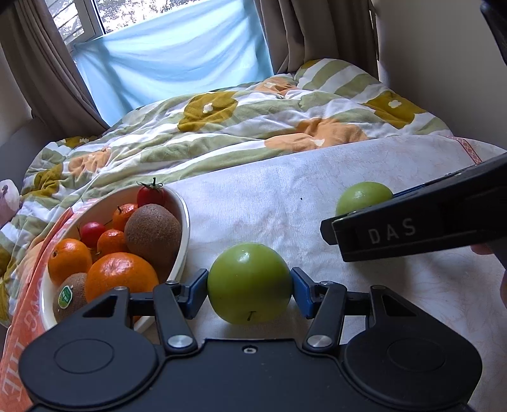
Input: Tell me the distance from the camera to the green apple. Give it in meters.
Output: roughly 0.121 metres
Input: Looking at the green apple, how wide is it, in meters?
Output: roughly 0.049 metres
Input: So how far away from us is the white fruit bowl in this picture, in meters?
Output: roughly 0.192 metres
